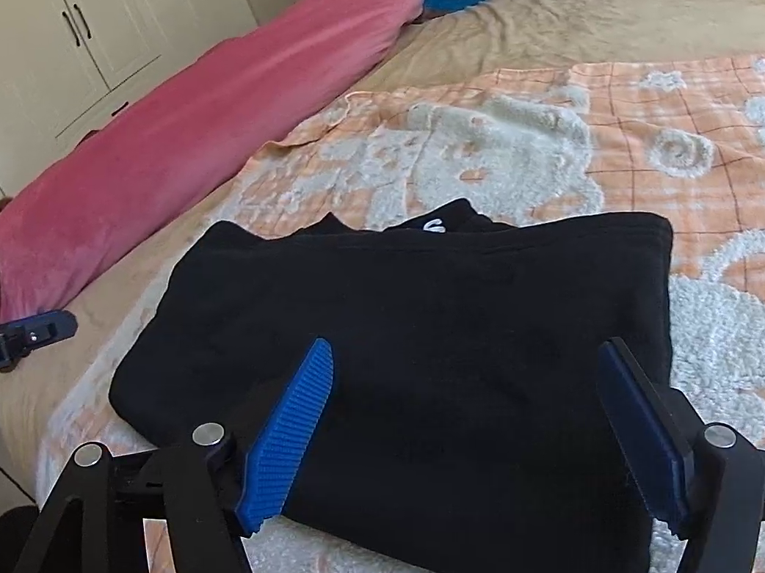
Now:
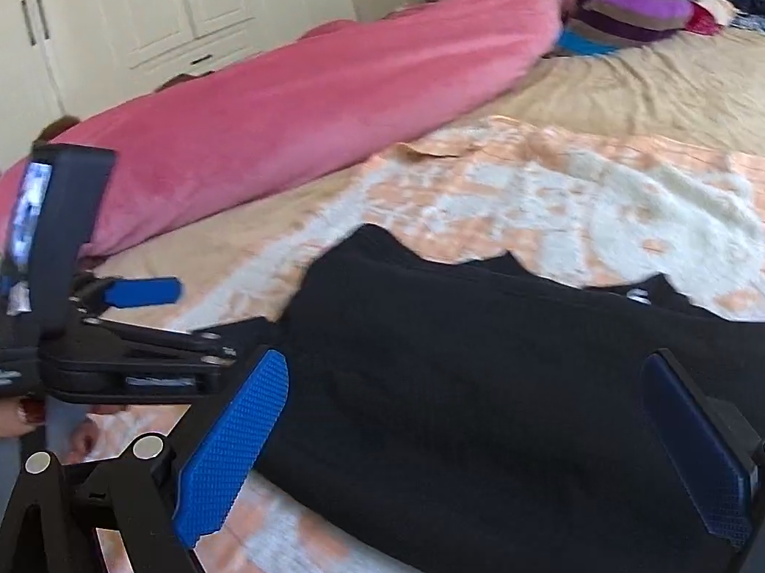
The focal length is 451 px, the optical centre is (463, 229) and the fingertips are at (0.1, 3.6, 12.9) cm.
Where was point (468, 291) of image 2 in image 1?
[289, 256]
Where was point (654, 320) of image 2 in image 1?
[449, 247]
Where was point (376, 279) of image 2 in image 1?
[223, 267]
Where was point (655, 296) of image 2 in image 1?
[451, 222]
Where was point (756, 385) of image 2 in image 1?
[529, 288]
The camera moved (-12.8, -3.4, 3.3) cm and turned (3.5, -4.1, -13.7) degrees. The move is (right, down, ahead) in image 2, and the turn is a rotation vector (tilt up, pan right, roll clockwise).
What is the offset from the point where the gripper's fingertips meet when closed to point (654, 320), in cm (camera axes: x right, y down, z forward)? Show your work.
In image 1: (449, 247)
Lens distortion: too large to triangulate
Estimated depth ≈ 27.9 cm
Right of the camera ≈ 12.8 cm
Down from the camera ≈ 6.1 cm
Offset = (right, down, depth) - fingertips = (12.8, 6.1, 27.9) - (0.1, 3.6, 12.9) = (12.7, 2.5, 15.0) cm
Would the fingertips close on that exact spot? no
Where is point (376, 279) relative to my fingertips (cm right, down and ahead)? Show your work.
In image 1: (223, 267)
Lens distortion: too large to triangulate
Estimated depth ≈ 34.0 cm
Right of the camera = (x - centre x) * depth / focal length = (376 - 463) * 34.0 / 451 = -6.6 cm
Down from the camera = (y - centre y) * depth / focal length = (279 - 229) * 34.0 / 451 = 3.8 cm
Offset = (right, down, depth) - fingertips = (-6.6, 3.8, 34.0) - (0.1, 3.6, 12.9) = (-6.7, 0.2, 21.1) cm
Would the fingertips close on that exact spot? no
